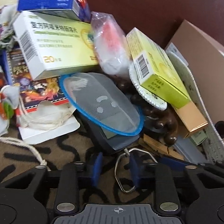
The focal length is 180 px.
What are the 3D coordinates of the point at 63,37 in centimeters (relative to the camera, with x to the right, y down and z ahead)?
(-4.9, -7.5, 16.2)

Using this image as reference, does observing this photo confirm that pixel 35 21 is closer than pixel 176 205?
No

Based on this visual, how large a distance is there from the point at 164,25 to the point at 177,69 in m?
0.142

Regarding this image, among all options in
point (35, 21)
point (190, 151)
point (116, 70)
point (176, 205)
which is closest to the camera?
point (176, 205)

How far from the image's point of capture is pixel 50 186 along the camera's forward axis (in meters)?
0.092

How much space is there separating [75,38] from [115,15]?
0.515 ft

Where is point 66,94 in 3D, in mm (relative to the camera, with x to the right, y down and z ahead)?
(-41, -15, 153)

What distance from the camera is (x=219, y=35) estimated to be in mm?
362

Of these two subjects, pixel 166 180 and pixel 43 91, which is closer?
pixel 166 180

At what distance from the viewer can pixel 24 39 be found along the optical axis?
0.134 m

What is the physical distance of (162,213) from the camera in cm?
5.6

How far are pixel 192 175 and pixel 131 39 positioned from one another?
0.188 metres

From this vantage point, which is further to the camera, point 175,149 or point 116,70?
point 175,149

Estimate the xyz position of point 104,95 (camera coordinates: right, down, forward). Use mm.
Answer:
(-7, -16, 178)

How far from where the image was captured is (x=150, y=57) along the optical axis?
0.600 ft

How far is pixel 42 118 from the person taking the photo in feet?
0.503

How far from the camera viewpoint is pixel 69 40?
169 mm

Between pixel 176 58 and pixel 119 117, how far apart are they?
0.479 feet

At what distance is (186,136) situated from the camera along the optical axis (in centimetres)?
20.6

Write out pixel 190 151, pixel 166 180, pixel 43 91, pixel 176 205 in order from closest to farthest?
pixel 176 205 → pixel 166 180 → pixel 43 91 → pixel 190 151

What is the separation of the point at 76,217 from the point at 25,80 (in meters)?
0.146

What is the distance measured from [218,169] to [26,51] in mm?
218

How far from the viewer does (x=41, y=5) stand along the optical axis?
0.433 ft
